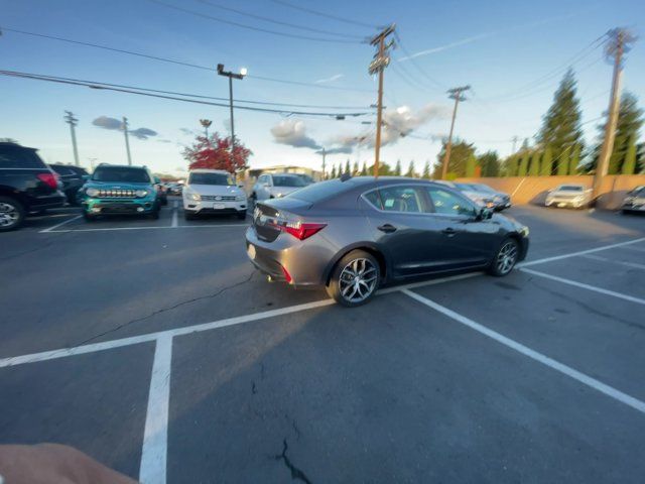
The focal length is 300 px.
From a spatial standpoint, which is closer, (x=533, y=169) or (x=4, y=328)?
(x=4, y=328)

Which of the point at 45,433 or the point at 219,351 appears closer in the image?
the point at 45,433

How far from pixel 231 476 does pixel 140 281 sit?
12.1 ft

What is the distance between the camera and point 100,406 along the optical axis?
7.01 feet

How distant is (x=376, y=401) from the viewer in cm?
226

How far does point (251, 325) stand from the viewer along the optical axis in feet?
10.9

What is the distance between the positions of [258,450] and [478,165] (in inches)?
1704

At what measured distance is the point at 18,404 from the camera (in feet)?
6.99

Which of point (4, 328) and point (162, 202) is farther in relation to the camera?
point (162, 202)

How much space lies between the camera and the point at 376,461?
70.7 inches

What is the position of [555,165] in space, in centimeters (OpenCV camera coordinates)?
(2474, -807, 3155)

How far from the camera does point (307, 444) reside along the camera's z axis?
1.89 meters

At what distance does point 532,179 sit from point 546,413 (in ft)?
91.2

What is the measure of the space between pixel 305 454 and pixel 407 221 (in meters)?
2.95

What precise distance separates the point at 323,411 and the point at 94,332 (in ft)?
8.45

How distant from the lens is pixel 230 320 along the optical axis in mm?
3414

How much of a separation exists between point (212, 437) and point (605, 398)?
9.87 ft

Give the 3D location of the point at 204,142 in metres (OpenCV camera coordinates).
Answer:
(-14.02, -11.75, 35.22)

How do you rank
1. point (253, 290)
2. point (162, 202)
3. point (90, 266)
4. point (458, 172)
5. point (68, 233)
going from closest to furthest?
point (253, 290) → point (90, 266) → point (68, 233) → point (162, 202) → point (458, 172)

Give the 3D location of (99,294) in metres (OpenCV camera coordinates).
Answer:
(-3.01, 0.71, 4.02)

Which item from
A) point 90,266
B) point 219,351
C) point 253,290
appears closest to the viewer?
point 219,351

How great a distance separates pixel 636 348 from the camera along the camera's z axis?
123 inches

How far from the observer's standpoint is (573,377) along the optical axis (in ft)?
8.62
